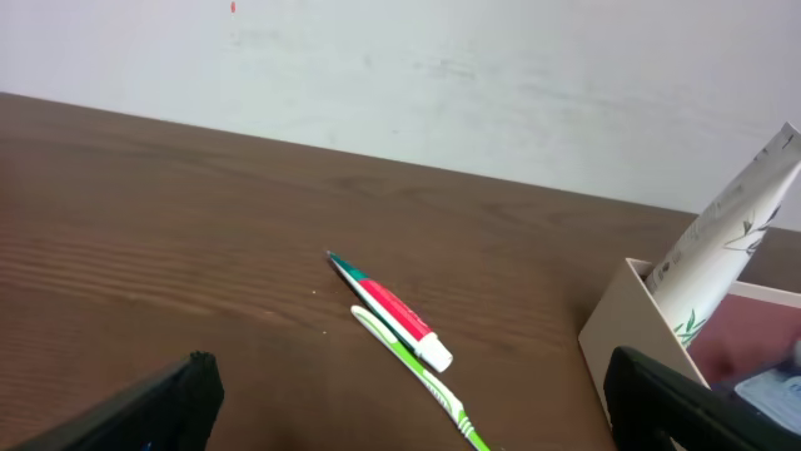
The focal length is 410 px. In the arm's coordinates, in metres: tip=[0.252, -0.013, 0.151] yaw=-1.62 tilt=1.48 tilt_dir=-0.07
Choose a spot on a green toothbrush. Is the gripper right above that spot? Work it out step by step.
Green toothbrush: pixel (452, 405)
Where the gripper would land: below the picture
Error right in the picture ~ 0.068 m
Error up in the picture ~ 0.106 m
Picture right, in the arm's axes = (cos(yaw), sin(yaw)) = (cos(-1.62), sin(-1.62)) = (-0.049, -0.999)
Picture up, in the arm's axes = (-sin(yaw), cos(yaw)) = (0.999, -0.049)
Move = error right * picture right + error up * picture up = 0.068 * (-0.049, -0.999) + 0.106 * (0.999, -0.049) = (0.103, -0.073) m
Goal = tip + move = (0.252, -0.013) + (0.103, -0.073) = (0.355, -0.086) m
Length of the move = sqrt(0.103**2 + (-0.073)**2) = 0.126 m
Lined up (within 0.02 m)? 0.126 >= 0.02, so no
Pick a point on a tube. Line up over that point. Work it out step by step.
Tube: pixel (688, 282)
Where the gripper would land: below the picture
Error right in the picture ~ 0.204 m
Error up in the picture ~ 0.145 m
Picture right, in the arm's axes = (cos(yaw), sin(yaw)) = (cos(-1.62), sin(-1.62)) = (-0.049, -0.999)
Picture up, in the arm's axes = (-sin(yaw), cos(yaw)) = (0.999, -0.049)
Move = error right * picture right + error up * picture up = 0.204 * (-0.049, -0.999) + 0.145 * (0.999, -0.049) = (0.135, -0.211) m
Goal = tip + move = (0.252, -0.013) + (0.135, -0.211) = (0.387, -0.224) m
Length of the move = sqrt(0.135**2 + (-0.211)**2) = 0.250 m
Lined up to begin with (within 0.02 m)? 0.250 >= 0.02, so no
